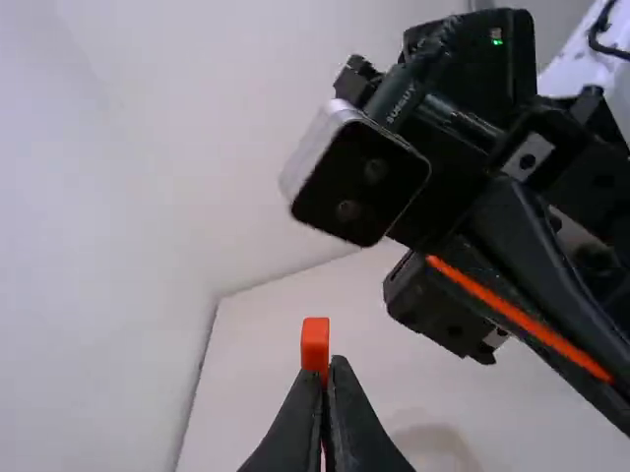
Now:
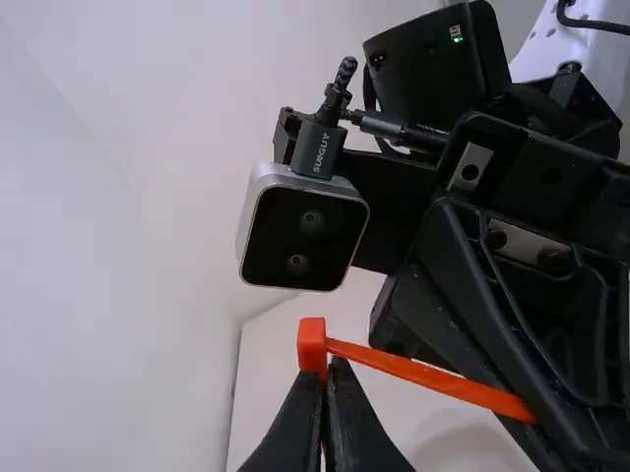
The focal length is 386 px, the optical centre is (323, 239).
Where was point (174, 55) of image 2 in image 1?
[196, 17]
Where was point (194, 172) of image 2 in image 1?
[196, 139]
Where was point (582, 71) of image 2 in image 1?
[604, 95]
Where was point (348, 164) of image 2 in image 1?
moved
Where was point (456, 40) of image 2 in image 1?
[495, 43]
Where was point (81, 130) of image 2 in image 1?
[87, 76]
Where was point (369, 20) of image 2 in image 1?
[395, 18]
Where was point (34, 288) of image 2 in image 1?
[19, 226]
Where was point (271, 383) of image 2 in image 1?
[241, 360]
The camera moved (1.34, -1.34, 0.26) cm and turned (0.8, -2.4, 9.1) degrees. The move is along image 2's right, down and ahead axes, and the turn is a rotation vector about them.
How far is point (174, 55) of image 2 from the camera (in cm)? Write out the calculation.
In image 1: (196, 17)
Lens distortion: small
With the camera's turn undone = (196, 17) rotated by (-0.8, 2.4, -9.1) degrees = (182, 48)
Shift in x = 182 − 174 = 8 px, too small to triangulate
Depth ≈ 76.8 cm
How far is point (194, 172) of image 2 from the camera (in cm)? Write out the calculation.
In image 1: (196, 139)
Lens distortion: small
With the camera's turn undone = (196, 139) rotated by (-0.8, 2.4, -9.1) degrees = (201, 166)
Shift in x = 201 − 194 = 7 px, too small to triangulate
Depth ≈ 85.9 cm
